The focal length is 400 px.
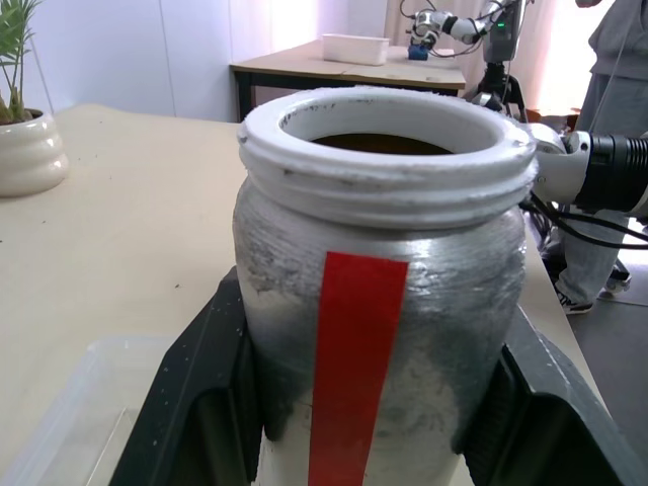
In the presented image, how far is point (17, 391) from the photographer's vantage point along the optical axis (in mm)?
228

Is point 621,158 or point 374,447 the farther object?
point 621,158

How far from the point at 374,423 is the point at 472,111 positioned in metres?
0.052

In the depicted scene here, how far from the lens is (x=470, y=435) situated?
2.71 inches

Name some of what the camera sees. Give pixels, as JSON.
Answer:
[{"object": "person", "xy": [617, 100]}]

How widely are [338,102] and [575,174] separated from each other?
30.4 cm

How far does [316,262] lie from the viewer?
0.055m

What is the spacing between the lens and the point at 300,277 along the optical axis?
5.6 cm

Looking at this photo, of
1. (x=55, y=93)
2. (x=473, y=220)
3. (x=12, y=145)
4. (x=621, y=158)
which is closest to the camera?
(x=473, y=220)

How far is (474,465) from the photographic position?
68mm

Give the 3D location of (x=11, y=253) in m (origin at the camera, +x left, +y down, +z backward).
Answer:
(0.281, 0.008, -0.354)

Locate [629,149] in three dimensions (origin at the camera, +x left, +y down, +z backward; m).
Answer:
(-0.230, -0.072, -0.295)

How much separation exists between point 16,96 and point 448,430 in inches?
22.99

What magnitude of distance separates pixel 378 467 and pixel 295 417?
1.6cm

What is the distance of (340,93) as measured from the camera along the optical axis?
67mm

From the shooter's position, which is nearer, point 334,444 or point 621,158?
point 334,444

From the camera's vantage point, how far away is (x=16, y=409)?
0.713ft

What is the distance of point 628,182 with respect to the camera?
29.6cm
